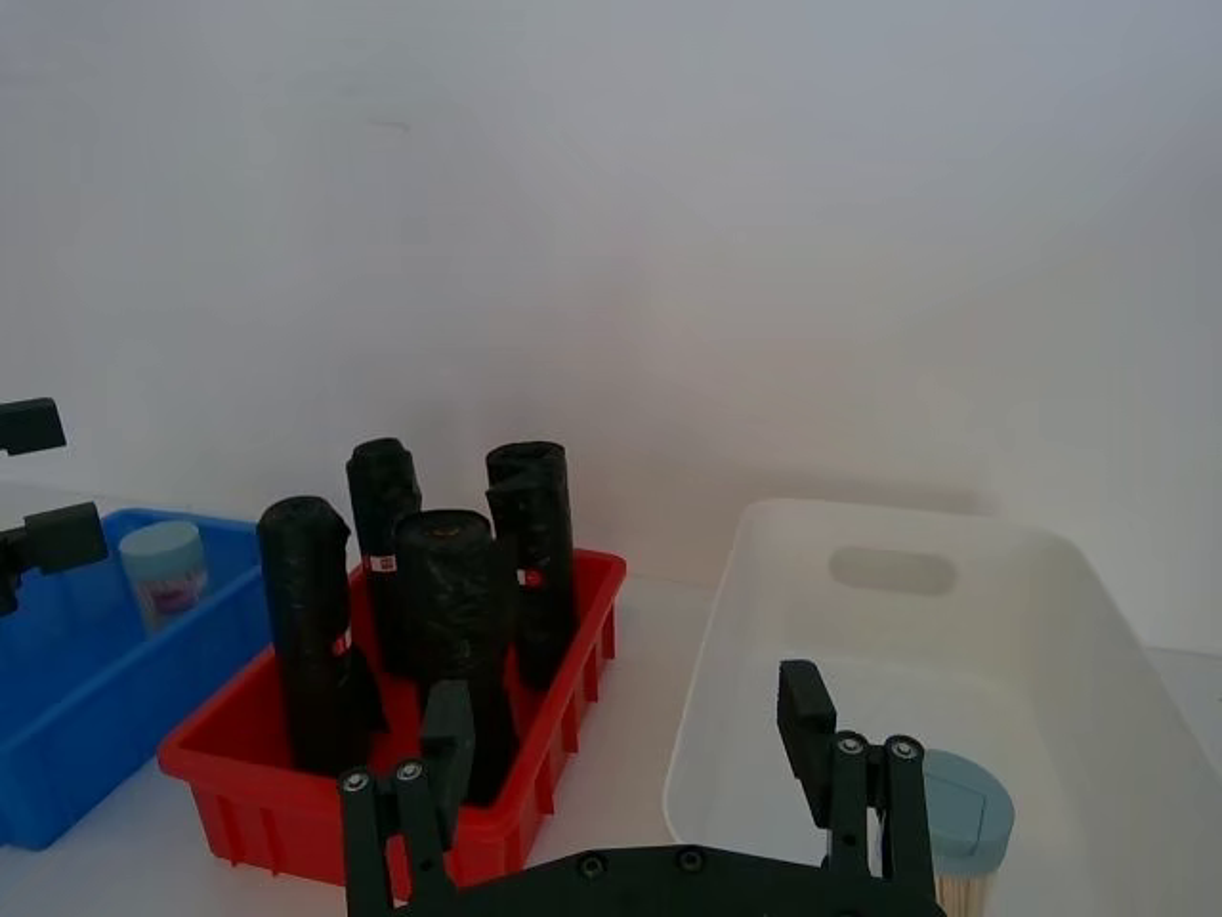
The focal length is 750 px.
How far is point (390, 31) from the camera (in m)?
0.522
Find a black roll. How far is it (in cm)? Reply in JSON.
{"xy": [527, 472], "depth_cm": 42.7}
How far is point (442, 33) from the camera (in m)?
0.513
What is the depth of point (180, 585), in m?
0.512
